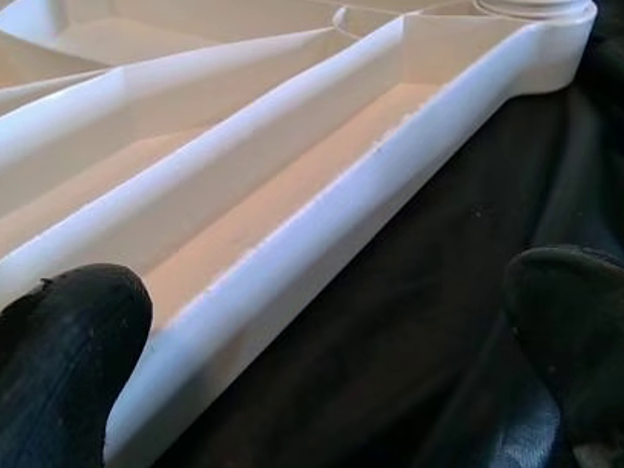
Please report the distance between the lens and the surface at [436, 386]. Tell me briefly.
Looks like 139 mm.
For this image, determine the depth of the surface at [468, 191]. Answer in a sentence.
The surface at [468, 191] sits about 206 mm away.
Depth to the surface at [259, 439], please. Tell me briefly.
128 mm from the camera.
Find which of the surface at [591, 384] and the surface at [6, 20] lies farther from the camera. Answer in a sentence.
The surface at [6, 20] is the more distant one.
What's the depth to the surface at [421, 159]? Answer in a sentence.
I'd estimate 189 mm.
